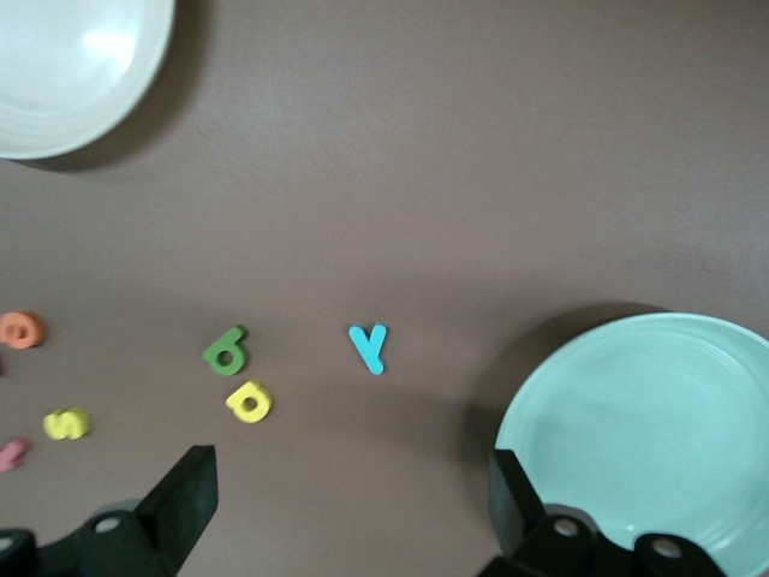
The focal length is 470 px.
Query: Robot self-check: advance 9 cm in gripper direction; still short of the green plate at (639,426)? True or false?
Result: true
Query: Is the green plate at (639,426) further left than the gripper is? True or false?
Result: false
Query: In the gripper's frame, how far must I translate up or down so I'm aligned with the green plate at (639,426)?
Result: 4.4 cm down
